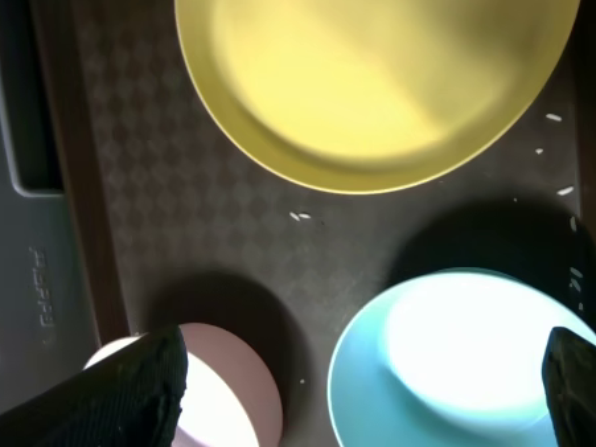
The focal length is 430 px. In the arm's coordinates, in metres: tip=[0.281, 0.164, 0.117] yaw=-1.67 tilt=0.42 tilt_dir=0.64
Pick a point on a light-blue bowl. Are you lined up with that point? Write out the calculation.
Light-blue bowl: pixel (406, 402)
Going straight down, the gripper lands at: (432, 249)
Gap right in the image ≈ -0.010 m
Gap up in the image ≈ -0.081 m
Image right, in the arm's axes = (cos(yaw), sin(yaw)) = (cos(-1.67), sin(-1.67)) = (-0.099, -0.995)
Image up, in the arm's axes = (-sin(yaw), cos(yaw)) = (0.995, -0.099)
Move = gap right · image right + gap up · image up = -0.010 · (-0.099, -0.995) + (-0.081) · (0.995, -0.099) = (-0.080, 0.018) m
Target = tip + move = (0.281, 0.164) + (-0.080, 0.018) = (0.201, 0.182) m
Distance to move = √((-0.080)² + 0.018²) = 0.082 m
Lined up (within 0.02 m)? 0.082 ≥ 0.02, so no
